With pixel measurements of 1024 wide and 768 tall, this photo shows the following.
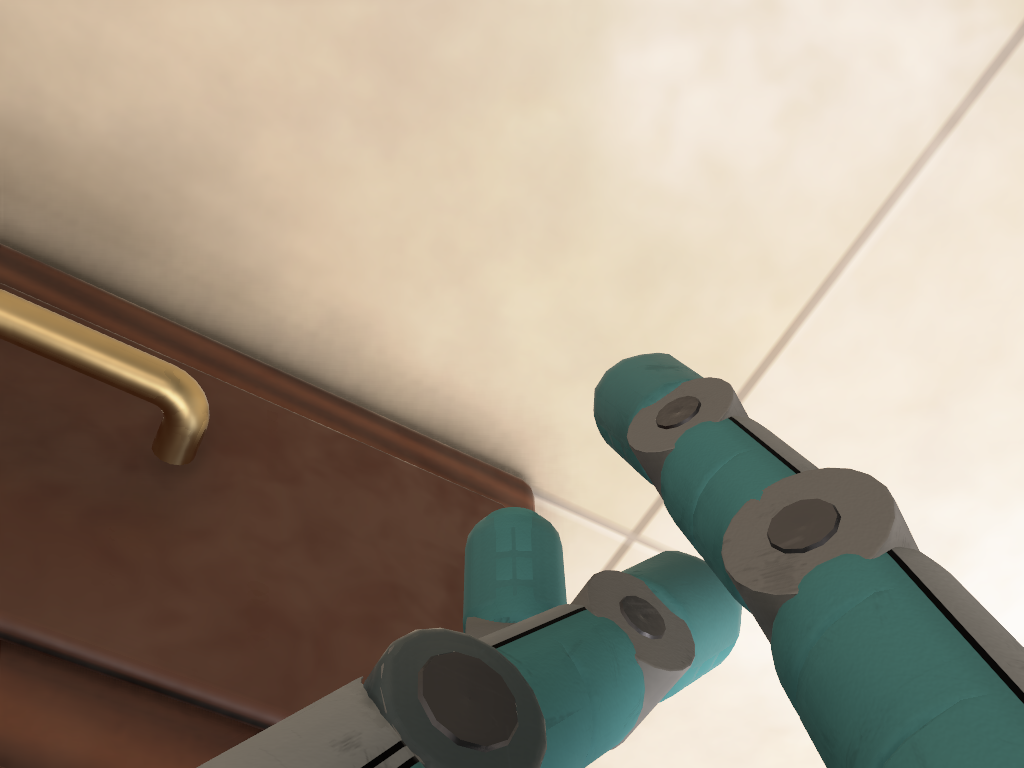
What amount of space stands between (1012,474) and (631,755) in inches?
12.58

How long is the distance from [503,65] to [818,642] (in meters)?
0.341

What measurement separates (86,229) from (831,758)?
0.428m

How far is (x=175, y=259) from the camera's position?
1.381 ft

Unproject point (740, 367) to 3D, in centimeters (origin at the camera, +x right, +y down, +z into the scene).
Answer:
(12.5, -0.9, 45.2)

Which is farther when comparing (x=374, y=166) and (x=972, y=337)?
(x=972, y=337)

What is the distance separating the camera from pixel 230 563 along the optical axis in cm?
30.5

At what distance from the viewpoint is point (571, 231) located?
41.5 cm

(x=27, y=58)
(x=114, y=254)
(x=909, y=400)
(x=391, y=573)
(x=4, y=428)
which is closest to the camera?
(x=4, y=428)

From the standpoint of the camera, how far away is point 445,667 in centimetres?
9.6

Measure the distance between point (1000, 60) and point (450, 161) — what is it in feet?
0.843

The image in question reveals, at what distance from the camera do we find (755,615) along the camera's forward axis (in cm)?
10.1

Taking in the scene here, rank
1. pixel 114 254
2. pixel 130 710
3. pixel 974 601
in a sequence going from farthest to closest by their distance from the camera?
pixel 114 254
pixel 130 710
pixel 974 601

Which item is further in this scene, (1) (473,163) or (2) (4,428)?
(1) (473,163)

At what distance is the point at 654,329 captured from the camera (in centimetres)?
44.1

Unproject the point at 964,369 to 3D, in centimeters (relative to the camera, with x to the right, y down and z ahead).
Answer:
(24.8, -0.8, 45.3)

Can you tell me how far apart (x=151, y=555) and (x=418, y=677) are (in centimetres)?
23.0

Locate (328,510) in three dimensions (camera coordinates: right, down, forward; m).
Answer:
(-0.079, 0.054, 0.356)

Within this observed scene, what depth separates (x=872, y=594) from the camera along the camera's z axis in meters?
0.085

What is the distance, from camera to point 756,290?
0.431 m

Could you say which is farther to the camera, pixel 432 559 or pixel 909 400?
pixel 909 400

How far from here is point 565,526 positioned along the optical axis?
1.646 ft

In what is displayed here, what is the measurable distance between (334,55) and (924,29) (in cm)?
26.6
